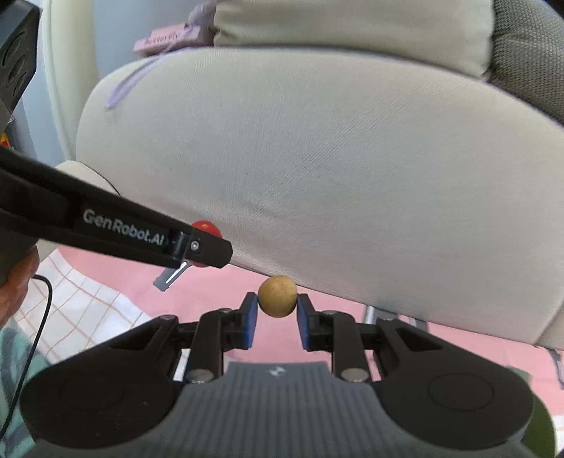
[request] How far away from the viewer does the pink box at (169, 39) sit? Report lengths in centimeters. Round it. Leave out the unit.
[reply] 35
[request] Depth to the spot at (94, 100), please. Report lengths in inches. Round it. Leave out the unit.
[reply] 15
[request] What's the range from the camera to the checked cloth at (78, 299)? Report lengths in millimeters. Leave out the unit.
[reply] 254
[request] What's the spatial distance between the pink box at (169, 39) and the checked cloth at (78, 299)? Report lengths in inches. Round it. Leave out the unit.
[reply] 18
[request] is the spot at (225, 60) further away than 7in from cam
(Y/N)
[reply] Y
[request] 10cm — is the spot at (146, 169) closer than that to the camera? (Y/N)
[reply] N
